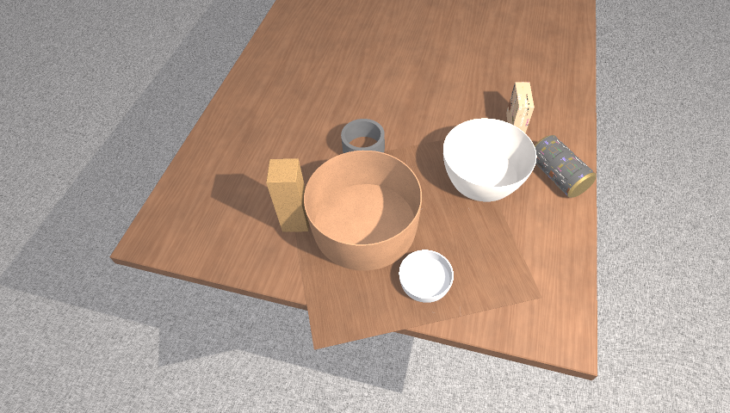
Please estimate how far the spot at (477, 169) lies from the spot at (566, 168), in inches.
approx. 6.7 inches
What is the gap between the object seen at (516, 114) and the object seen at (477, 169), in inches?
approx. 1.5 inches
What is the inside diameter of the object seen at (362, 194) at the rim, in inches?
approx. 8.1 inches
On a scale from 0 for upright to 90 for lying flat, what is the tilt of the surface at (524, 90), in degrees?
approx. 90 degrees
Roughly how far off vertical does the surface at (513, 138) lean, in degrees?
approx. 13 degrees
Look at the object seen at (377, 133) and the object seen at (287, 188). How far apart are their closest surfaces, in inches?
approx. 5.7 inches
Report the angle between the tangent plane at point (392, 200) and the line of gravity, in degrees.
approx. 90 degrees
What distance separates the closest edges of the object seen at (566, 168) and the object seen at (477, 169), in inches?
approx. 0.7 inches
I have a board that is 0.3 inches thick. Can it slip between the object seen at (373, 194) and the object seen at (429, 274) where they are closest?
yes
